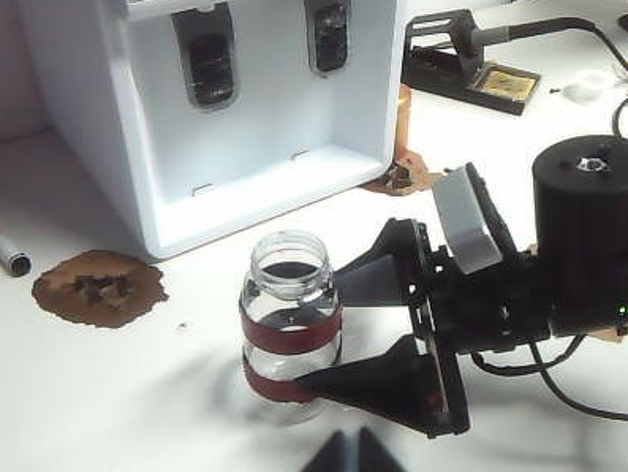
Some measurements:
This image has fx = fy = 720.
- desk (x, y): (19, 430)
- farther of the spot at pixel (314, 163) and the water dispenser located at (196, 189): can't see any water dispenser
